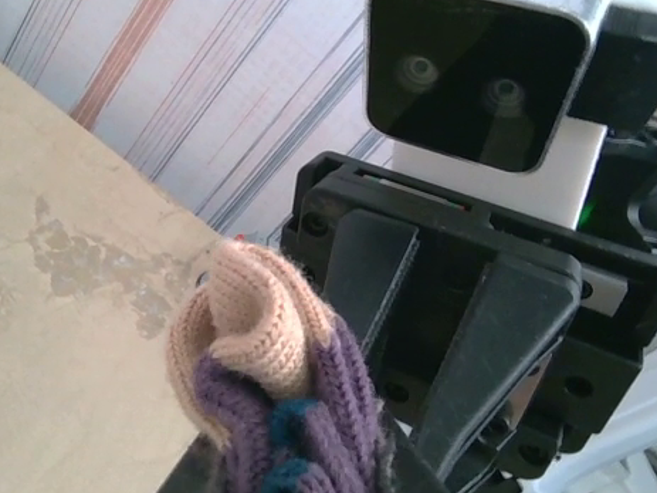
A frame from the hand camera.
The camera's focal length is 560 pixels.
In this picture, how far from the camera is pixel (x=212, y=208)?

It's 0.737 metres away.

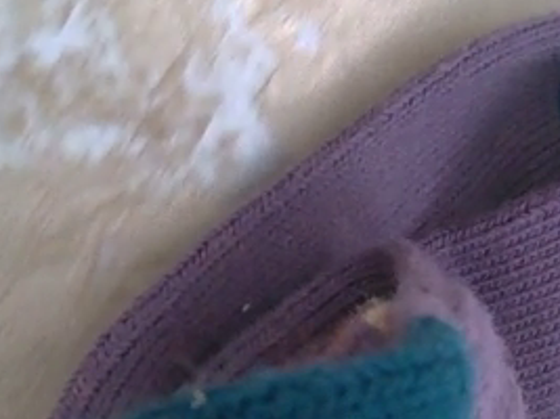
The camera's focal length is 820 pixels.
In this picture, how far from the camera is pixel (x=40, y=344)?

It's 0.096 metres away.

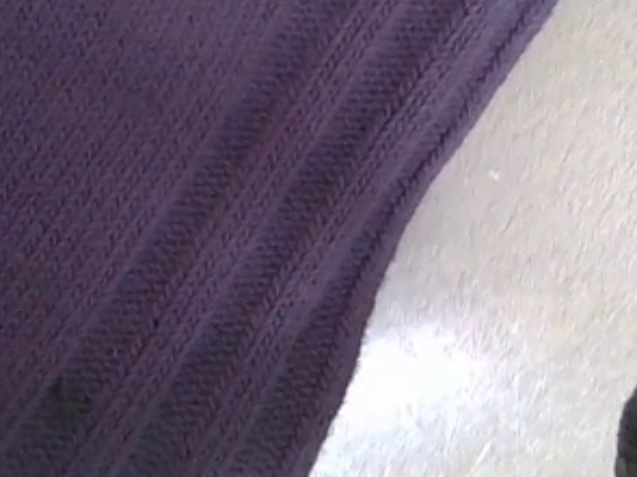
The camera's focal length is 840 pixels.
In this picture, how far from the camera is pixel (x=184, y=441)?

It's 0.103 metres away.

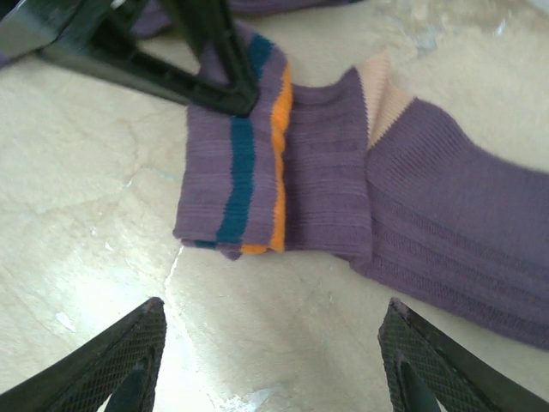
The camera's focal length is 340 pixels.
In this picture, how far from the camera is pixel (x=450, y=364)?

It's 0.062 metres away.

